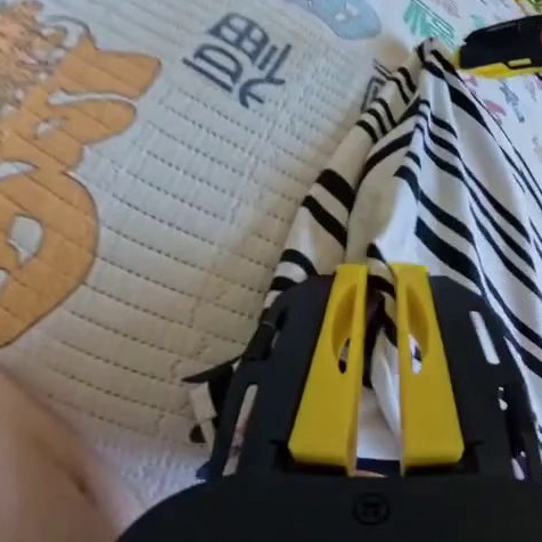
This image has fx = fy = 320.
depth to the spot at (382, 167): 222 mm
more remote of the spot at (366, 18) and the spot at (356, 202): the spot at (366, 18)
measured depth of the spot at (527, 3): 752 mm
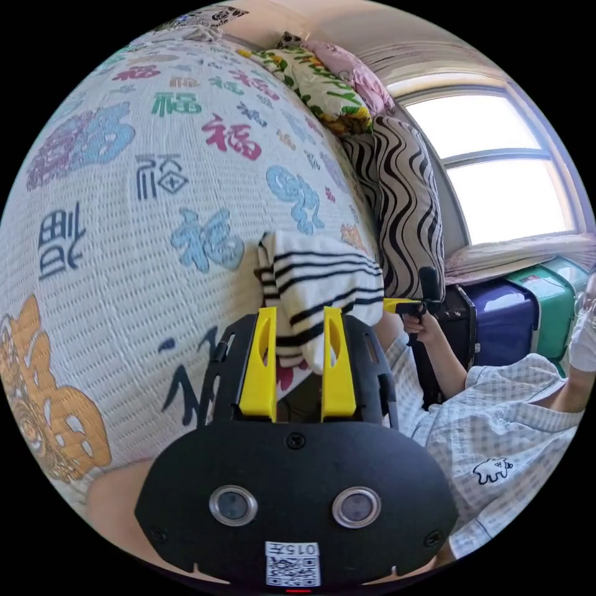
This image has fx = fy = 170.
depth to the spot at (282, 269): 239 mm
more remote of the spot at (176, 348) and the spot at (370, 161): the spot at (370, 161)
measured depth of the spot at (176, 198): 172 mm
